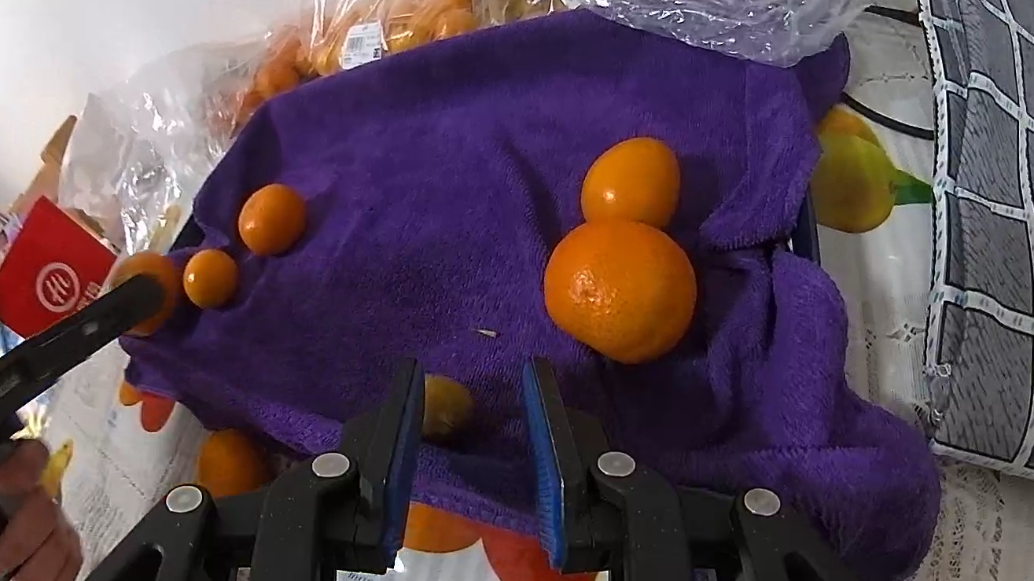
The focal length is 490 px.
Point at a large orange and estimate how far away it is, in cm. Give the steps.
Location: (618, 280)
Opposite edges: (587, 344), (656, 230)
Apparent size = √((656 − 587)² + (344 − 230)²) = 133 px
Real size ≈ 3.5 cm
Distance = focal length × real size / apparent size = 490 × 3.5 / 133 = 12.9 cm
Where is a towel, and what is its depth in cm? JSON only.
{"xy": [439, 163], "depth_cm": 24.2}
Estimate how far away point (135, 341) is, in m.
0.23
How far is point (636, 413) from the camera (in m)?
0.13
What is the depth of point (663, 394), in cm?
12.7
